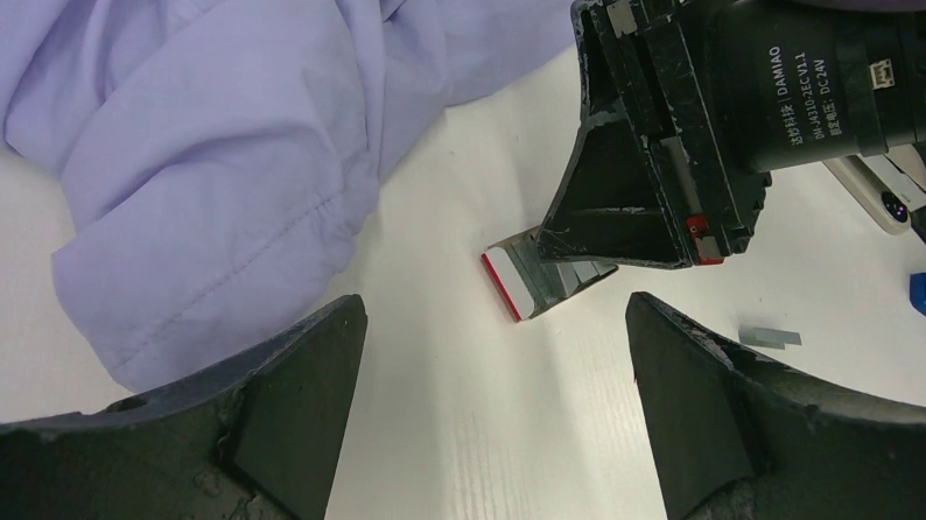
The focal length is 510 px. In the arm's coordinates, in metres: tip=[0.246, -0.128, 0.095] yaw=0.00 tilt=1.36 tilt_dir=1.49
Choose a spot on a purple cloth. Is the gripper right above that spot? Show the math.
Purple cloth: at (224, 88)
Going straight down, the gripper lands at: (427, 369)
Gap right in the image: about -0.088 m
Gap up in the image: about 0.065 m
Image right, in the arm's axes = (cos(yaw), sin(yaw)) = (cos(0.00), sin(0.00)) = (1.000, 0.000)
Image up, in the arm's axes = (-sin(yaw), cos(yaw)) = (0.000, 1.000)
Move = gap right * image right + gap up * image up = -0.088 * (1.000, 0.000) + 0.065 * (0.000, 1.000) = (-0.088, 0.065) m
New position = tip + move = (0.246, -0.128) + (-0.088, 0.065) = (0.158, -0.063) m
Distance to move = sqrt((-0.088)^2 + 0.065^2) = 0.109 m
Lined up (within 0.02 m)? 0.109 >= 0.02, so no
